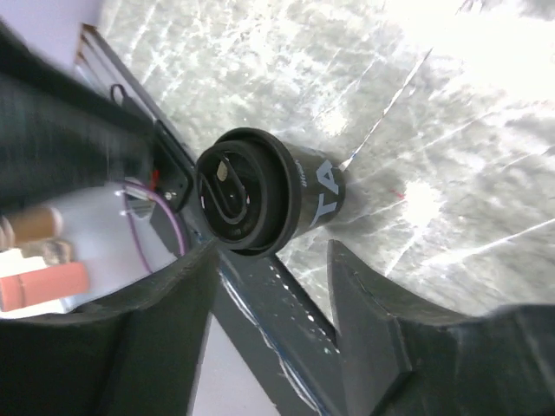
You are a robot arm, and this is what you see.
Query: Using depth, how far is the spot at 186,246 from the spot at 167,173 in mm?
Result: Straight-line distance, the spot at 186,246 to the spot at 167,173: 98 millimetres.
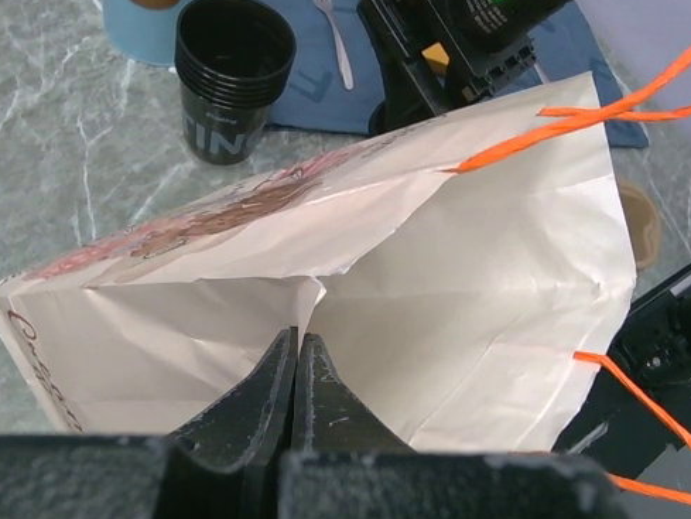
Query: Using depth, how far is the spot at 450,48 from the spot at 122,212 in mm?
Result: Straight-line distance, the spot at 450,48 to the spot at 122,212: 287 millimetres.
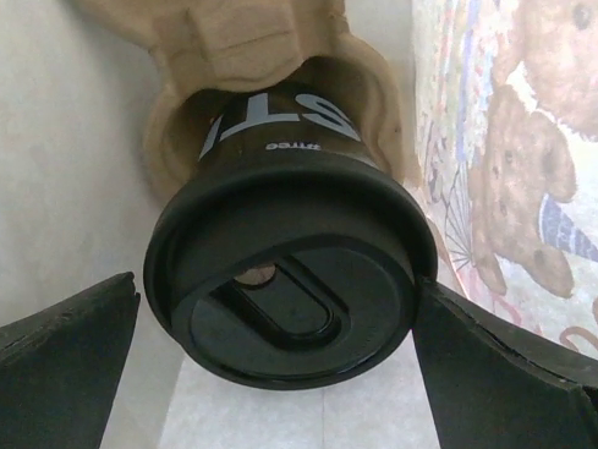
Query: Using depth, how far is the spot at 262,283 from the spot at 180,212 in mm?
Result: Straight-line distance, the spot at 262,283 to the spot at 180,212: 30 millimetres.
